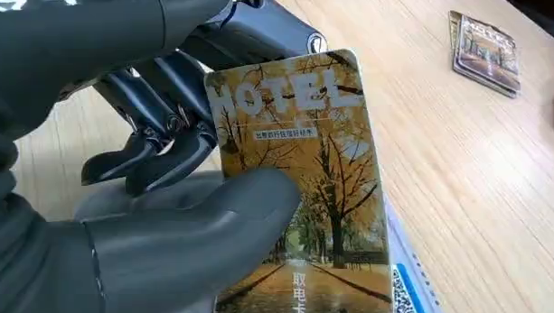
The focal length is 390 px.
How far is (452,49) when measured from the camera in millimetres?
292

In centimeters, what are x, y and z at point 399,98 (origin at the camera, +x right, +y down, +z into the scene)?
(7.4, -3.5, 23.1)

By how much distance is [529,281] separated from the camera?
163mm

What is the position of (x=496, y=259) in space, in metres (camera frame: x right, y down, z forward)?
(0.096, 0.045, 0.168)

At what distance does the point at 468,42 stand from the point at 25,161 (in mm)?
298

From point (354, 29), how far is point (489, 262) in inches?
6.96

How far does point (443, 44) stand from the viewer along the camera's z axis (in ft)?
0.96

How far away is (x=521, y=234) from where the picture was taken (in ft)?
0.59

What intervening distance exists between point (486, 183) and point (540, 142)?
74mm

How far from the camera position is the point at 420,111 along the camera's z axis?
22.8 centimetres

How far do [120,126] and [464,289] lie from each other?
16.0 centimetres

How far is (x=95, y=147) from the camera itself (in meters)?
0.16

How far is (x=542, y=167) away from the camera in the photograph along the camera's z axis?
8.74 inches

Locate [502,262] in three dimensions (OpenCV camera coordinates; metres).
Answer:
(0.098, 0.047, 0.167)

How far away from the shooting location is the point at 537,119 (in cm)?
25.6

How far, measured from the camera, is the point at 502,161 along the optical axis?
21.6cm

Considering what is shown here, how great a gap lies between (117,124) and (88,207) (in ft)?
0.15
